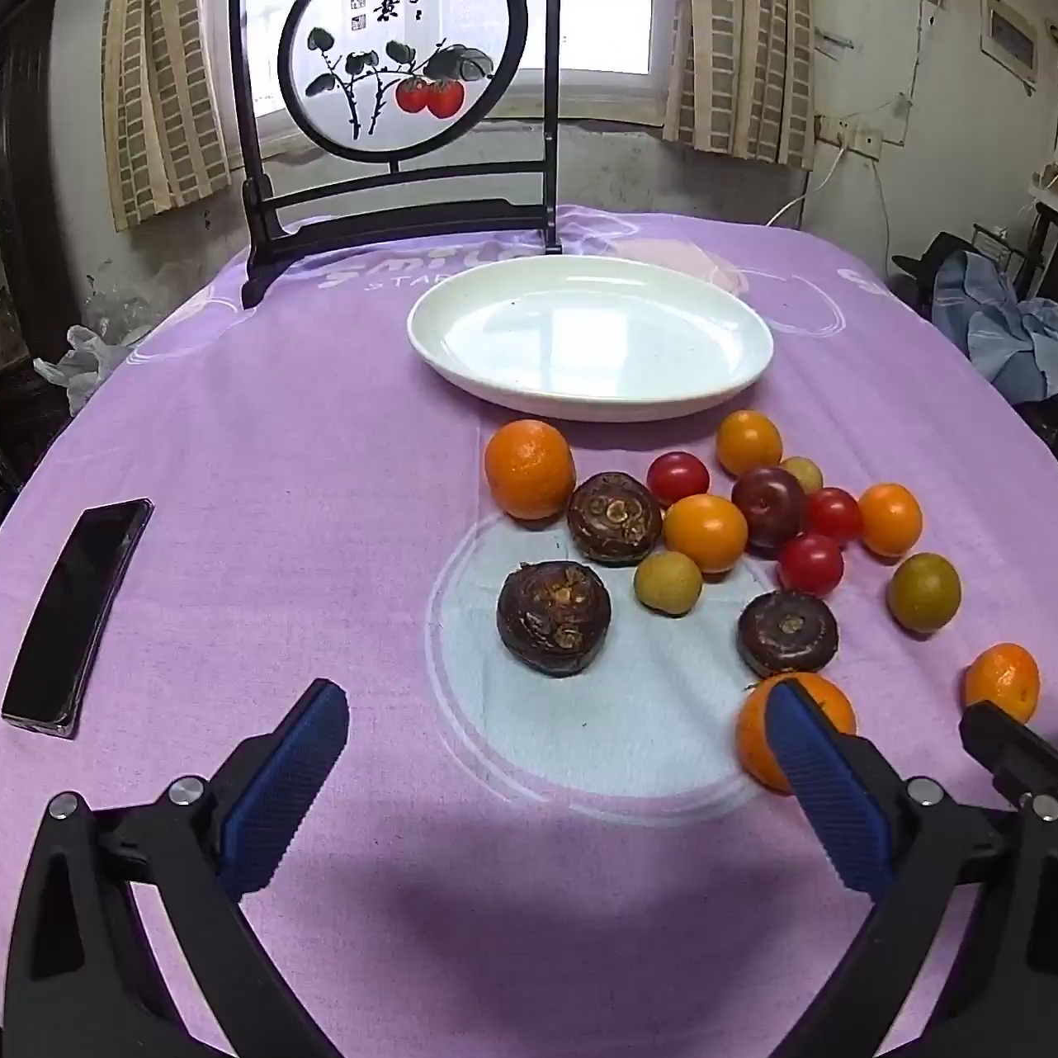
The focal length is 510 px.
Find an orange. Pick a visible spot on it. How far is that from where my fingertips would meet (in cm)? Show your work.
Where the fingertips would meet: at (553, 675), depth ~ 13.1 cm
Orange: at (527, 455), depth ~ 21.7 cm
Forward = object depth - fingertip depth = 21.7 - 13.1 = 8.6 cm
Right of the fingertips ~ -1.1 cm
Down from the fingertips ~ -7.2 cm
Straight-line distance = sqrt(forward**2 + right**2 + down**2) = sqrt(8.6**2 + (-1.1)**2 + (-7.2)**2) = 11.3 cm
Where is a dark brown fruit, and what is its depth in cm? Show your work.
Pixel: (554, 609)
Edges: (500, 592), (605, 636)
Apparent size = sqrt((605 - 500)**2 + (636 - 592)**2) = 114 px
True size ~ 4.2 cm
Distance from the camera = focal length * true size / apparent size = 510 * 4.2 / 114 = 18.8 cm
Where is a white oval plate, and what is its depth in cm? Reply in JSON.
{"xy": [564, 337], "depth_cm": 35.3}
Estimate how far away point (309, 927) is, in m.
0.12
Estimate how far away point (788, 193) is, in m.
0.92
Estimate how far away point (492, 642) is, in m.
0.20
